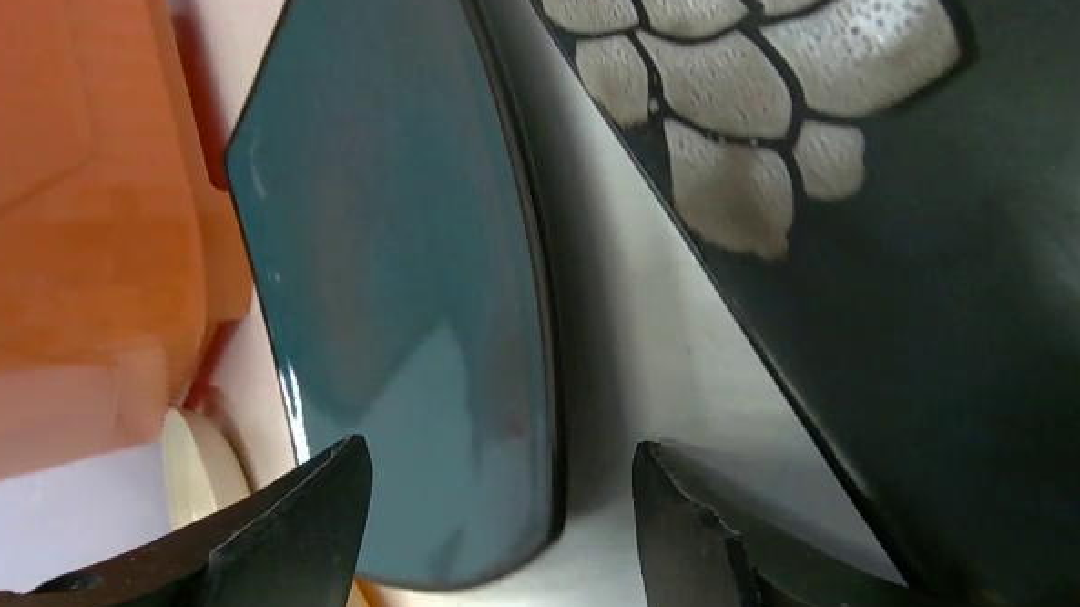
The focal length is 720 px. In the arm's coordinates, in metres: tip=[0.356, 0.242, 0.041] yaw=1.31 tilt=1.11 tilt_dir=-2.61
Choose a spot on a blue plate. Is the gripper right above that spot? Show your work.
Blue plate: pixel (374, 164)
Where the gripper would land: (530, 454)
Error right in the image ≈ -0.070 m
Error up in the image ≈ 0.065 m
Image right, in the arm's axes = (cos(yaw), sin(yaw)) = (cos(1.31), sin(1.31)) = (0.258, 0.966)
Image up, in the arm's axes = (-sin(yaw), cos(yaw)) = (-0.966, 0.258)
Move = error right × image right + error up × image up = -0.070 × (0.258, 0.966) + 0.065 × (-0.966, 0.258) = (-0.081, -0.051) m
Goal = tip + move = (0.356, 0.242) + (-0.081, -0.051) = (0.275, 0.191) m
Length of the move = √((-0.081)² + (-0.051)²) = 0.096 m
Lined up (within 0.02 m)? 0.096 ≥ 0.02, so no
